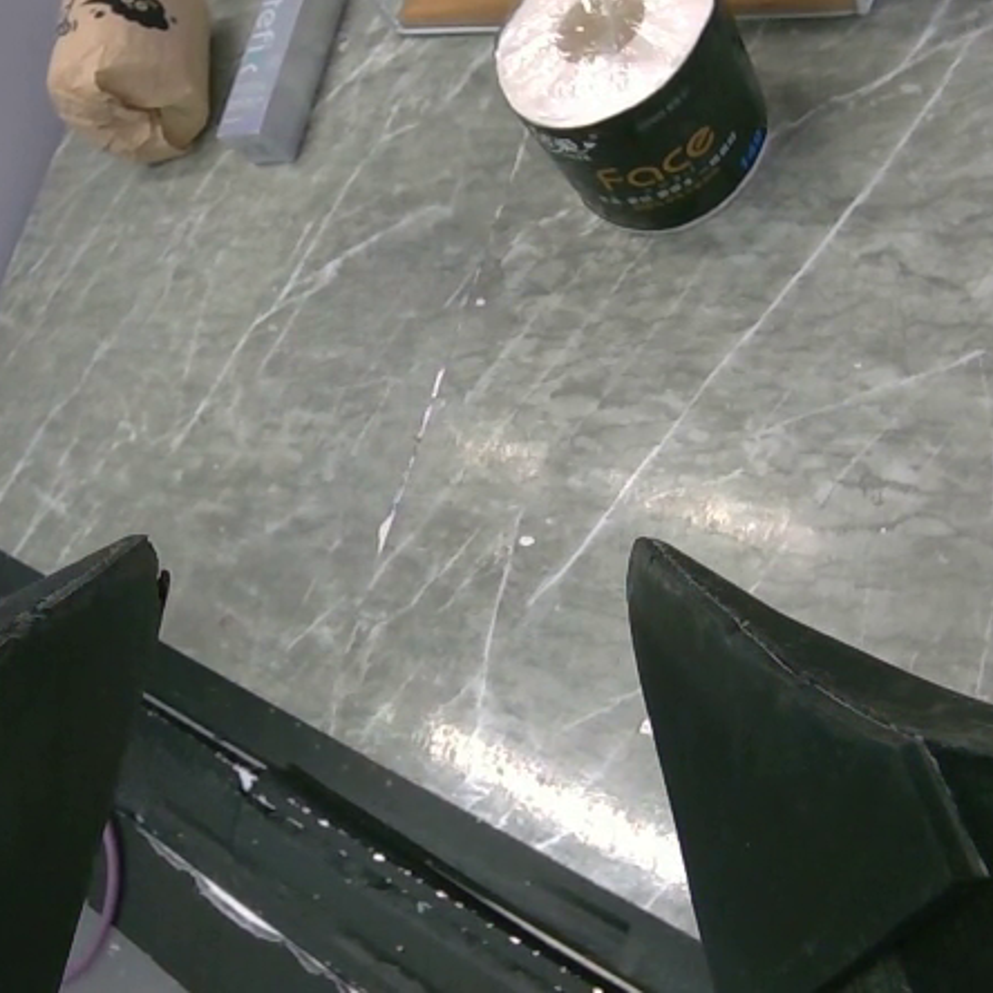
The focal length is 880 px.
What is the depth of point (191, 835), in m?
0.506
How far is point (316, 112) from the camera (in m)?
0.623
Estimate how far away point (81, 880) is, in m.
0.117
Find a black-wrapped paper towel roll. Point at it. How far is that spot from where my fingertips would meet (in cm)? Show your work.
Where the fingertips would meet: pixel (390, 560), depth ~ 14.9 cm
Black-wrapped paper towel roll: pixel (620, 59), depth ~ 36.7 cm
Ahead = object depth - fingertip depth = 36.7 - 14.9 = 21.8 cm
Right of the fingertips ~ 8.9 cm
Down from the fingertips ~ -18.3 cm
Distance = sqrt(ahead**2 + right**2 + down**2) = sqrt(21.8**2 + 8.9**2 + (-18.3)**2) = 29.8 cm
